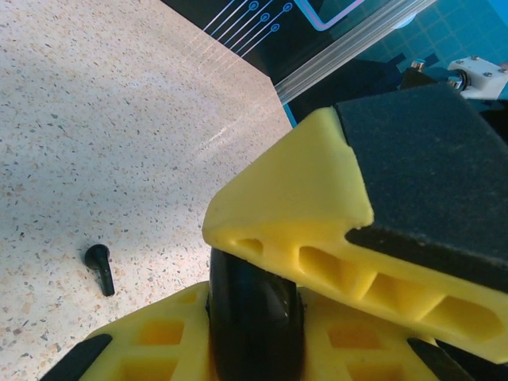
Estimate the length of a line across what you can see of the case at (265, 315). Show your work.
Physical size ≈ 2.2 cm
Opposite edges: (209, 315), (303, 315)
Apparent size = 303 - 209 = 94 px
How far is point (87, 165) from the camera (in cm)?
22.2
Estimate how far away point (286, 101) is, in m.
0.747
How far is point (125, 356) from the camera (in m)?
0.062
